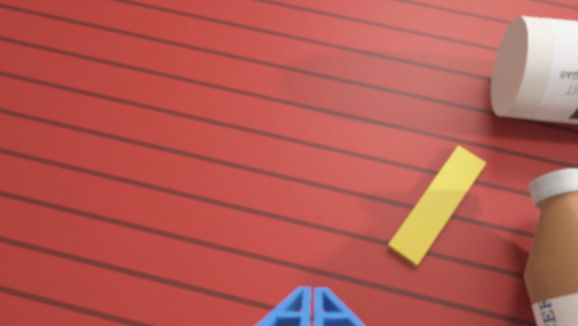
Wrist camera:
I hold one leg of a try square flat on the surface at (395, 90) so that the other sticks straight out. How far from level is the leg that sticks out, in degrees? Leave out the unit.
90
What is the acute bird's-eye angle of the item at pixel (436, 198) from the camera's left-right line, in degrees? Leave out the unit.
52
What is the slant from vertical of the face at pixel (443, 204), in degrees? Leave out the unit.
90
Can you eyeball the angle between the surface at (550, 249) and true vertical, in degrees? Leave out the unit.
27
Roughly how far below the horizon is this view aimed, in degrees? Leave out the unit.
64
